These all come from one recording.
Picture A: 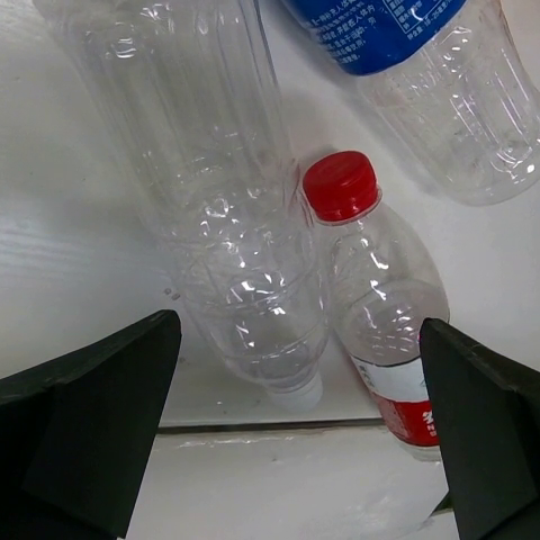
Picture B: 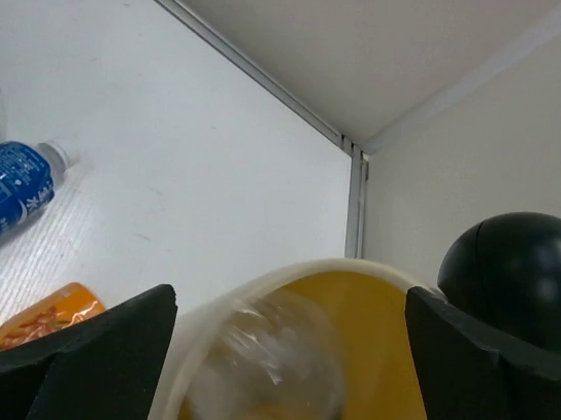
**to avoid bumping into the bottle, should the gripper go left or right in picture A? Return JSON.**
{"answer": "left"}

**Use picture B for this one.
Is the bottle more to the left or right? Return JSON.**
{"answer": "left"}

